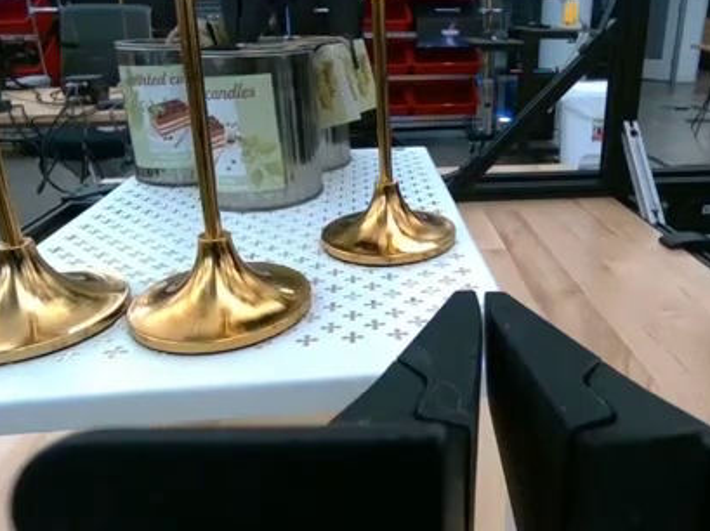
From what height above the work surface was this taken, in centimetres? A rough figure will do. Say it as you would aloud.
twenty-four centimetres

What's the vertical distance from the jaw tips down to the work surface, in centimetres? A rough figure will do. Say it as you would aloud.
nineteen centimetres

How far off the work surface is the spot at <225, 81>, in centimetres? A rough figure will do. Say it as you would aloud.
twenty-one centimetres

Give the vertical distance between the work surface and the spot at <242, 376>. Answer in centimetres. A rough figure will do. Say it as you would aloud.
fourteen centimetres

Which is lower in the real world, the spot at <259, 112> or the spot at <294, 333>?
the spot at <294, 333>

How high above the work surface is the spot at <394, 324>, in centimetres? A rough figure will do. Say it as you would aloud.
fourteen centimetres

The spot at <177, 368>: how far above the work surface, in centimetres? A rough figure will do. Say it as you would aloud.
fourteen centimetres

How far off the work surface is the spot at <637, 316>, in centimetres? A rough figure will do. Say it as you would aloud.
zero centimetres

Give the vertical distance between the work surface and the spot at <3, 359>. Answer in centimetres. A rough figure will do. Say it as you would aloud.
fourteen centimetres

